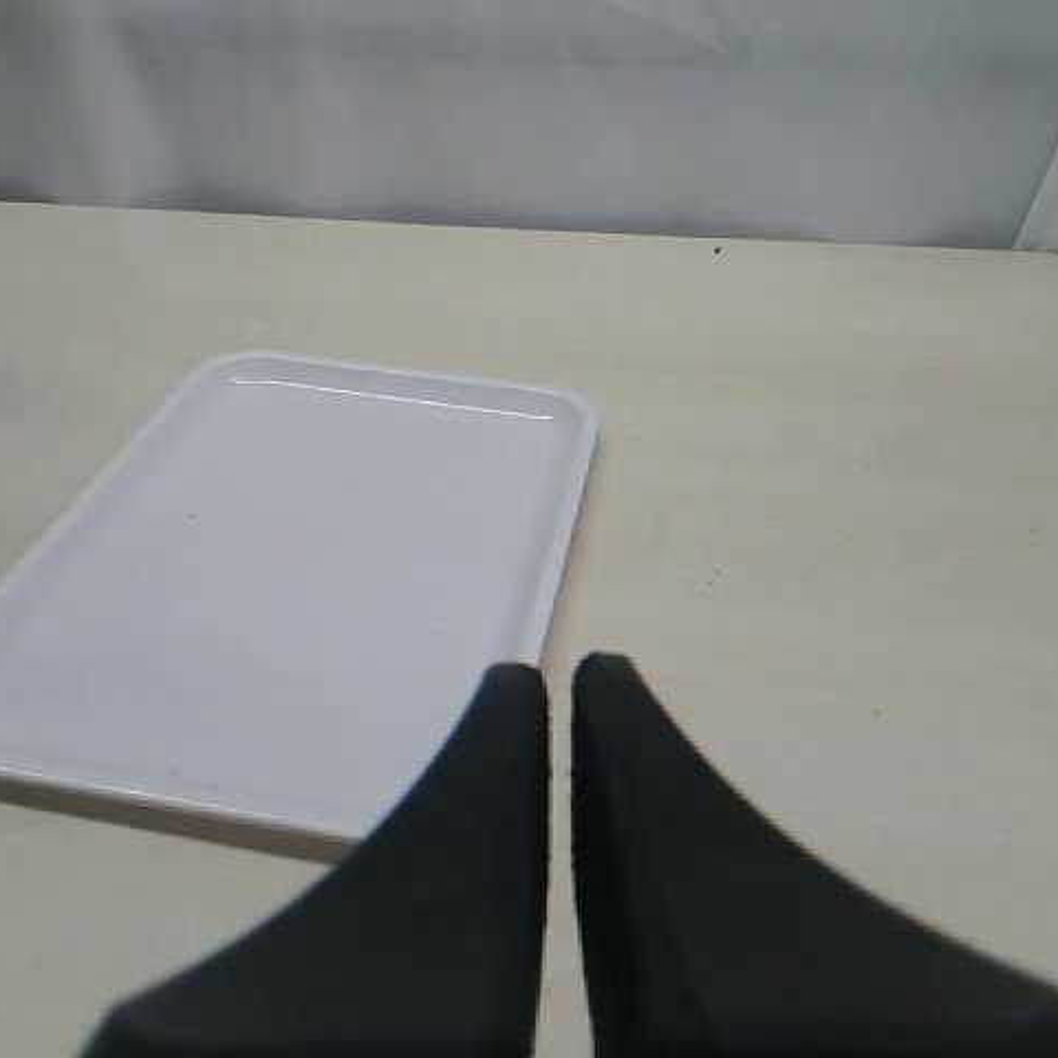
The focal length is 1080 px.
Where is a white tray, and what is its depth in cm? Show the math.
Position in the image: (261, 618)
Edge pixels: (38, 544), (544, 631)
Size in the image = sqrt((544 - 38)^2 + (631 - 544)^2) = 513 px
Physical size: about 19.6 cm
Depth = focal length * physical size / size in the image = 1080 * 19.6 / 513 = 41.3 cm
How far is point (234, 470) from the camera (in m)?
0.470
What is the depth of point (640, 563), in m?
0.424
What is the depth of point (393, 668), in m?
0.378
